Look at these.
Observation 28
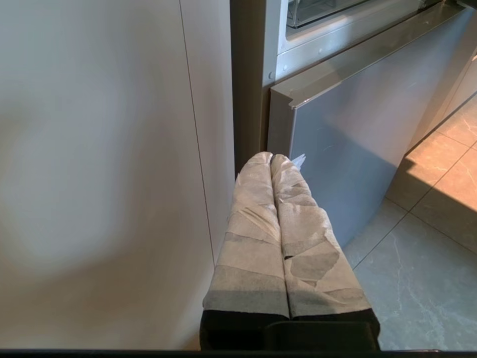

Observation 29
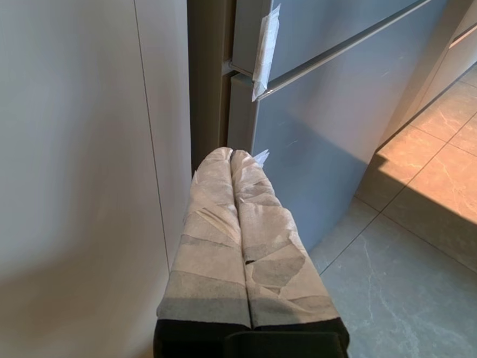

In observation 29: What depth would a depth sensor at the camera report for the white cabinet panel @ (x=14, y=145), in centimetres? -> 30.7 centimetres
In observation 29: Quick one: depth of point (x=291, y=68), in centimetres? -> 46.5 centimetres
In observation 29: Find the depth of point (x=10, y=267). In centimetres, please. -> 38.0 centimetres
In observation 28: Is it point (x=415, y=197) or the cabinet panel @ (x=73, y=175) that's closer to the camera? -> the cabinet panel @ (x=73, y=175)
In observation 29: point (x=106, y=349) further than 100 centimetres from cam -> no
